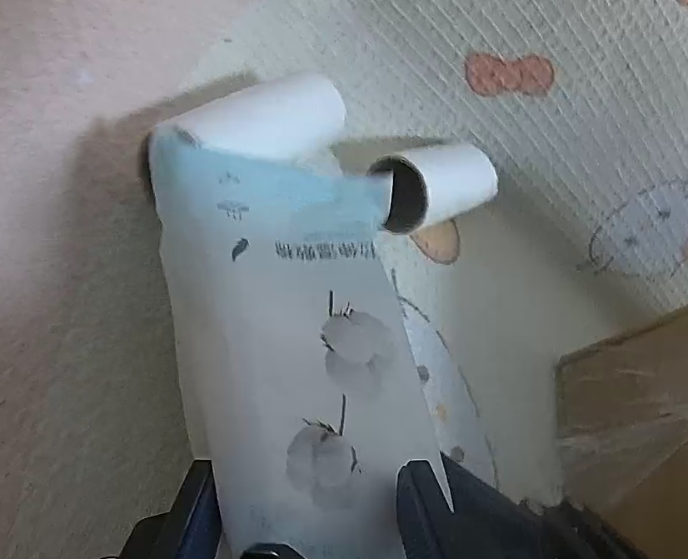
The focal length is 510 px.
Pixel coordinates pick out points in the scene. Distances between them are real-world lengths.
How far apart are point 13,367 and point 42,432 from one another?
22 mm

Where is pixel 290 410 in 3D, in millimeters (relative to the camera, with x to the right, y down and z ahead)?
(-13, 32, 124)

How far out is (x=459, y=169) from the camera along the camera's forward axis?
0.29 meters

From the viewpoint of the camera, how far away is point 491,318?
0.31 meters

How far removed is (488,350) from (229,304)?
20.3 centimetres

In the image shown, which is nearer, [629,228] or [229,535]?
[229,535]

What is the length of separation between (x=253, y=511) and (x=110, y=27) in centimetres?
17.9

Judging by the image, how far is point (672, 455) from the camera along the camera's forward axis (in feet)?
0.76

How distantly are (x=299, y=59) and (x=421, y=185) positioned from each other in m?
0.10

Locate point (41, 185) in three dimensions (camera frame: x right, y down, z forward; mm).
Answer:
(-104, -36, 154)

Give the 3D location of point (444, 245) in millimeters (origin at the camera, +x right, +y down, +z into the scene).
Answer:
(62, -22, 314)

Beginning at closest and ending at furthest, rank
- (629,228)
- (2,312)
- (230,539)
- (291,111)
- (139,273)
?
(230,539), (2,312), (139,273), (291,111), (629,228)

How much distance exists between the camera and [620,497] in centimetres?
24.7

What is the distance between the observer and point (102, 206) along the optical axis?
0.573ft

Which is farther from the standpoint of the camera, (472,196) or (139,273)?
(472,196)

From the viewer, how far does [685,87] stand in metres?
0.27

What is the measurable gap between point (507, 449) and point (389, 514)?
17.8cm

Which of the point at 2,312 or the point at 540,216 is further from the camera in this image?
the point at 540,216

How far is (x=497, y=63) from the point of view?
295 millimetres

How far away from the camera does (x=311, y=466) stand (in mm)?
118

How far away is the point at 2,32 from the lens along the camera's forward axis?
115mm

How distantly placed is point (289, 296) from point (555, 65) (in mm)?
253

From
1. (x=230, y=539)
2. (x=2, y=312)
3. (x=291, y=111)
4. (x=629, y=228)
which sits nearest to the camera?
(x=230, y=539)
